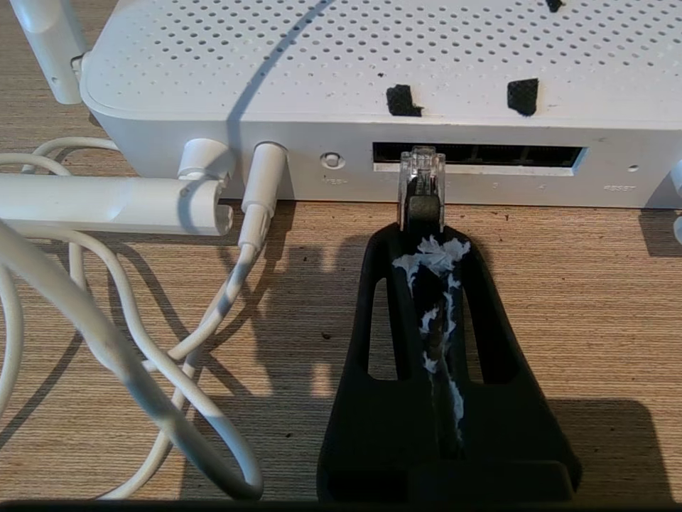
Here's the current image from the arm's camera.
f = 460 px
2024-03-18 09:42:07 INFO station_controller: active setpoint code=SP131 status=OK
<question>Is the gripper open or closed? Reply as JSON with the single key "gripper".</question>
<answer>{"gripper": "closed"}</answer>
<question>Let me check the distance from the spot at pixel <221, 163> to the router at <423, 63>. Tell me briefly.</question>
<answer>Around 5.8 centimeters, point to point.</answer>
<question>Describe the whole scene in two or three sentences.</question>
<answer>A white device with a perforated top and a row of ports sits on a wood-grain surface, with white cables looping around on the left. A black gripper reaches in from the bottom, with a clear plastic connector at its tip in front of the ports. Sunlight casts shadows across the surface.</answer>
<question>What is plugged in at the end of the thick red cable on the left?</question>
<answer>The cables on the left are white, not red, and one of them plugs into the back of the white device.</answer>
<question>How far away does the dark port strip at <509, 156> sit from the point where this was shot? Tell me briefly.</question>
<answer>Somewhere near 12.1 centimeters.</answer>
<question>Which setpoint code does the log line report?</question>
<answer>The log line reports setpoint code SP131.</answer>
